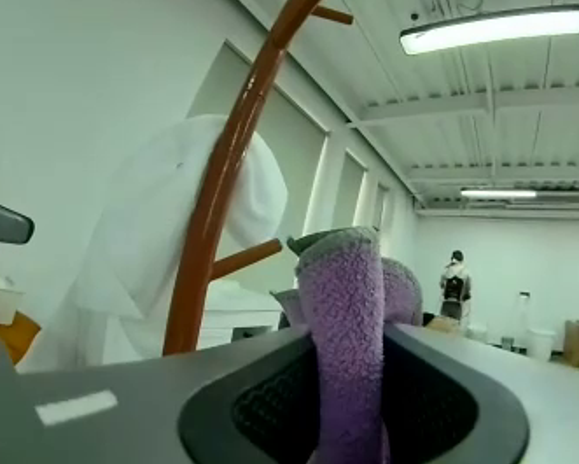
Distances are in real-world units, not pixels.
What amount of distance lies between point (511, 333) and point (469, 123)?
3.40 metres

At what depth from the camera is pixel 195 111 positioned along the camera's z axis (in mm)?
1697

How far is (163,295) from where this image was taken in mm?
269

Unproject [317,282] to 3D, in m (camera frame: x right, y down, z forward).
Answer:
(0.009, 0.017, 0.086)

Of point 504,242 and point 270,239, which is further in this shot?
point 504,242

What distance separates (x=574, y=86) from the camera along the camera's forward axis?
116.0 cm

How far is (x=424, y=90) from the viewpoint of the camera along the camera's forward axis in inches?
80.31

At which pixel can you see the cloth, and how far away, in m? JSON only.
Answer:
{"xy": [347, 337], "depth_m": 0.077}

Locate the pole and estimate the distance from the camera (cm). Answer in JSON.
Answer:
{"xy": [231, 161], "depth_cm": 27.2}

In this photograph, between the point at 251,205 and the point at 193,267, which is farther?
the point at 251,205

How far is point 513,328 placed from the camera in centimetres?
313.7

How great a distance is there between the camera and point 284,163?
2410 mm

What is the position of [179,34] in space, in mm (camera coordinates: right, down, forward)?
(-768, -1192, 1409)

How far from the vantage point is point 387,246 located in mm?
3778

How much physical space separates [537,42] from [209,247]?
2374mm

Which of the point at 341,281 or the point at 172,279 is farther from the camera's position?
the point at 172,279

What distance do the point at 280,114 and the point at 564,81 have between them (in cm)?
258.2

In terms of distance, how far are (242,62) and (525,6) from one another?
6.967 ft

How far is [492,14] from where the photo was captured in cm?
86.6
